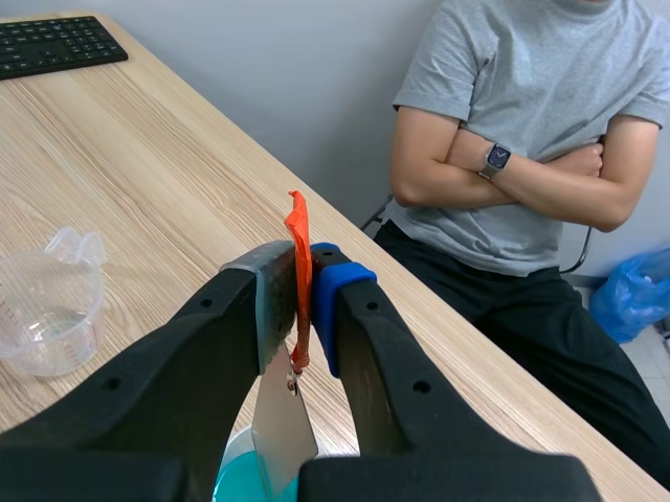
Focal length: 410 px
**Determine the distance from the spot at (113, 51) to the spot at (185, 333). (Unit: millimeters) No need to be exact. Digits only.**
769

**Is the camera closer to the spot at (113, 51) than to the spot at (185, 333)? Yes or no?**
No

**Give me the range from the camera to the spot at (481, 228). (Unit: millimeters) No need to be exact. Digits only.**
793

**Tell me the distance between the spot at (492, 363) and the spot at (546, 223). (Unit: millimeters) No need to be exact. Digits only.**
409

**How far is the spot at (300, 103) located from the spot at (558, 189) (millimeters)? No need to be exact. Digits only.**
572

**Range to the spot at (546, 223) (millimeters)? No need to be exact. Digits only.**
809

